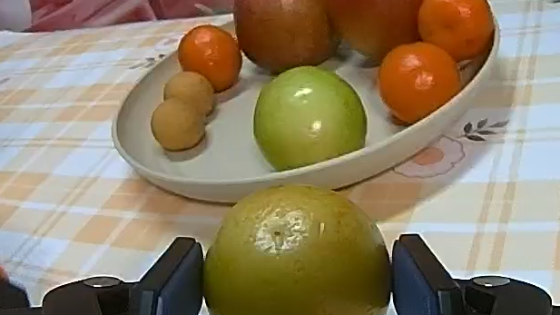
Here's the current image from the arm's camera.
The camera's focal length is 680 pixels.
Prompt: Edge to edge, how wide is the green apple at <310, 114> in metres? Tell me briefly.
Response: Best guess: 0.044 metres.

